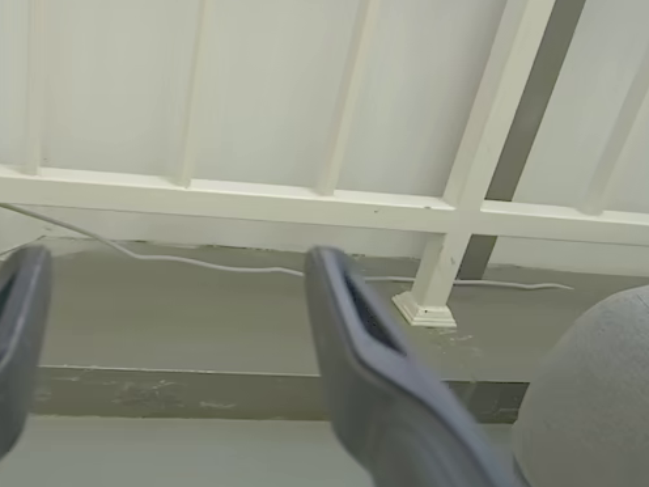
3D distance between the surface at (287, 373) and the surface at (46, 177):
15.2 inches
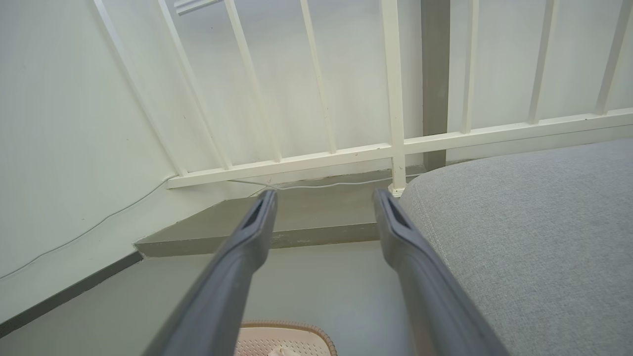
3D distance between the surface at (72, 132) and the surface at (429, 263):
40.5 inches
